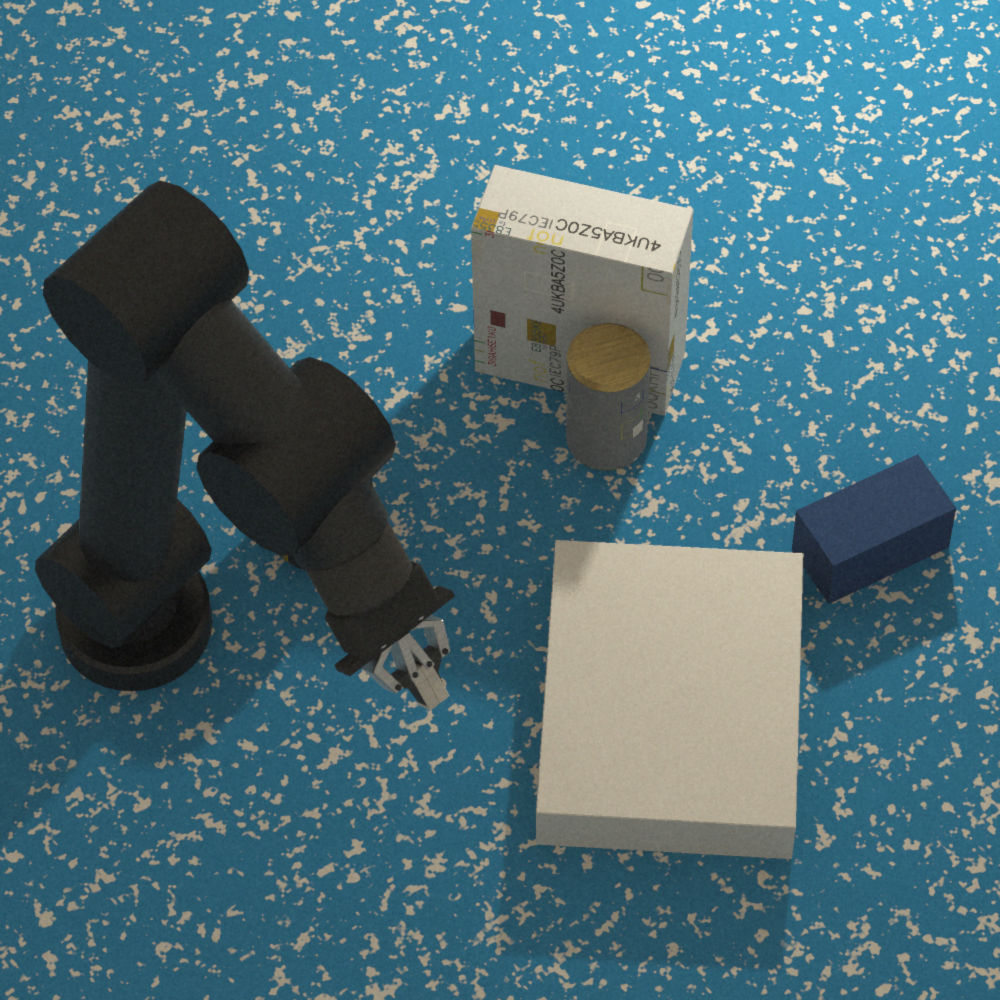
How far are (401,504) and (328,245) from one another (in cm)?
26.9

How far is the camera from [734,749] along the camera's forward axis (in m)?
2.677

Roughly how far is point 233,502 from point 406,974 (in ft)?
1.456

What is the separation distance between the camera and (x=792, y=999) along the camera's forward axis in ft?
8.608

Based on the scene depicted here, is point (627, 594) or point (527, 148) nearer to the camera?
point (627, 594)

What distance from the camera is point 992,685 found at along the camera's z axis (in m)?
2.765

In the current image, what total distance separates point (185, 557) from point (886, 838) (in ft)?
1.889

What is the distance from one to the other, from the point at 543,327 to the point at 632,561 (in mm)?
215

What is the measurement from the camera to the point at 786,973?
2635 mm

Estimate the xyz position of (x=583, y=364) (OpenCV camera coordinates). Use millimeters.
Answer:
(66, -107, 2784)

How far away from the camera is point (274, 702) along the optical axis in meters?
2.763

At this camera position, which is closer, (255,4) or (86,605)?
(86,605)

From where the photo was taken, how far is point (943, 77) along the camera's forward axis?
3.092m

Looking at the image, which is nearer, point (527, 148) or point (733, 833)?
point (733, 833)

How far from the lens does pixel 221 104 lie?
3084 millimetres

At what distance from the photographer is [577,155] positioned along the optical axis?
10.006ft

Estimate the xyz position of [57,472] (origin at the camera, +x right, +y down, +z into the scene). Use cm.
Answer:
(-36.1, -2.2, 288.0)
